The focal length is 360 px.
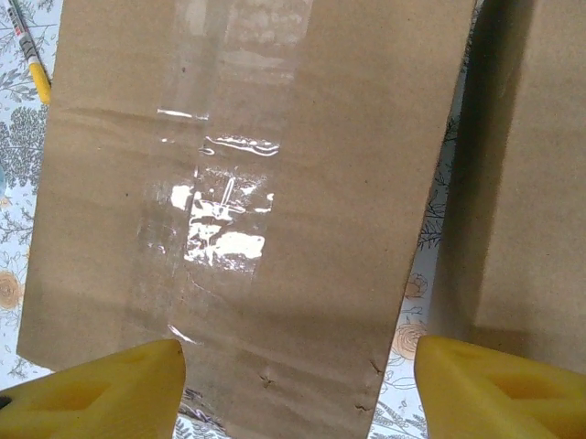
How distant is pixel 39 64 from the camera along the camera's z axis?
34.3 cm

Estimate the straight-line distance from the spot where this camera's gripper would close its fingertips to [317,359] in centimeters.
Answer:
1.3

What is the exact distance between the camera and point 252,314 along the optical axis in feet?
0.355

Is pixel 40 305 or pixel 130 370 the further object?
pixel 40 305

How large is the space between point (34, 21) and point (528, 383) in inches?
18.55

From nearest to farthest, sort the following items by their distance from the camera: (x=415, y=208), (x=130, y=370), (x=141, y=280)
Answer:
(x=130, y=370)
(x=415, y=208)
(x=141, y=280)

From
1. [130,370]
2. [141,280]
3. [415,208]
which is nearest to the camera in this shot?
[130,370]

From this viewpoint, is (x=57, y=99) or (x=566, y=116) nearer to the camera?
(x=566, y=116)

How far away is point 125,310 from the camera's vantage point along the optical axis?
12.1 centimetres

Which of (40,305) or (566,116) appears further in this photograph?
(40,305)

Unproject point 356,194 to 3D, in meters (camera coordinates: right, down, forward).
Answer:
(0.017, -0.007, 0.099)

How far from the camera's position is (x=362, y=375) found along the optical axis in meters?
0.101

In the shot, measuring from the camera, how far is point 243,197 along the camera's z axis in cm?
10.8

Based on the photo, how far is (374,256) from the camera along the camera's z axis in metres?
0.098

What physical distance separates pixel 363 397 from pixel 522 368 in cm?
4.5

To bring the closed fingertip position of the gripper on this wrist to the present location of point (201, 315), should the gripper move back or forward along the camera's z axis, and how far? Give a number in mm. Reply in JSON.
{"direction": "forward", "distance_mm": 20}

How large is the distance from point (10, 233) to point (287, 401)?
39.2 centimetres

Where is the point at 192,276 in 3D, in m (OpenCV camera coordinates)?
(-0.033, 0.018, 0.113)

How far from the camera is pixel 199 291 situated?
4.44 inches

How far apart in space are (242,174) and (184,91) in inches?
1.30

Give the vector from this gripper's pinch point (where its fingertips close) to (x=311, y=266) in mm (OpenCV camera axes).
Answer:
(3, -22, 10)

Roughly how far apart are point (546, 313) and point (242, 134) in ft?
0.308

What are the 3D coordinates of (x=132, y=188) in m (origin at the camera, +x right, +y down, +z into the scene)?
(-0.054, -0.010, 0.118)

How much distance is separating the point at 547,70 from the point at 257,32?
0.253 feet

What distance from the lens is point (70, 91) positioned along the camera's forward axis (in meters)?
0.125

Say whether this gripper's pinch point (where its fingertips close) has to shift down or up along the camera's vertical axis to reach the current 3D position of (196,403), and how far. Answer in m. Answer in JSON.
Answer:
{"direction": "down", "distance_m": 0.024}

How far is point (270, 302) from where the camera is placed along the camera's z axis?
107mm
